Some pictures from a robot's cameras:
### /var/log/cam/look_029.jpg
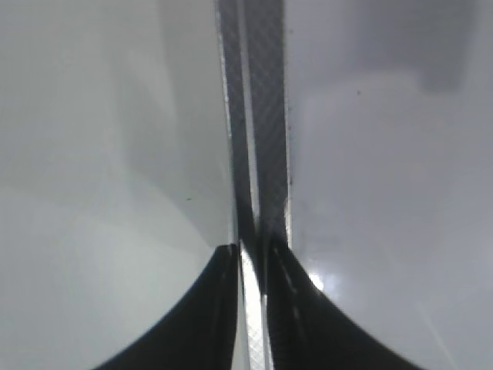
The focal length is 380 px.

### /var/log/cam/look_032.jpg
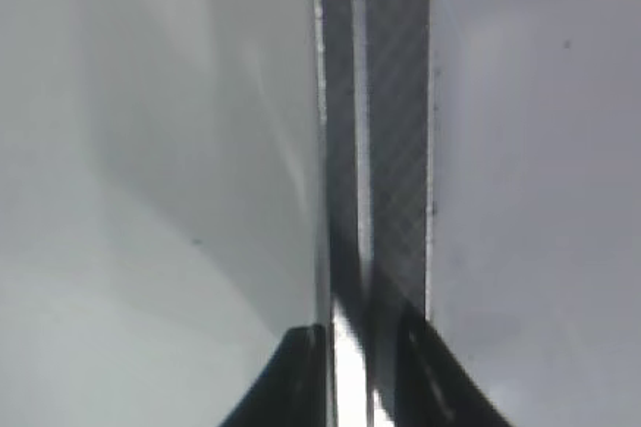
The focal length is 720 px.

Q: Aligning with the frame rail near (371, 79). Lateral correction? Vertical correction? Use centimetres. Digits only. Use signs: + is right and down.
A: 0.0, -5.2
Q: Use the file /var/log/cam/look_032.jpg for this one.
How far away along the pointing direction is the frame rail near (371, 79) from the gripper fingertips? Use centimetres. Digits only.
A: 1.0
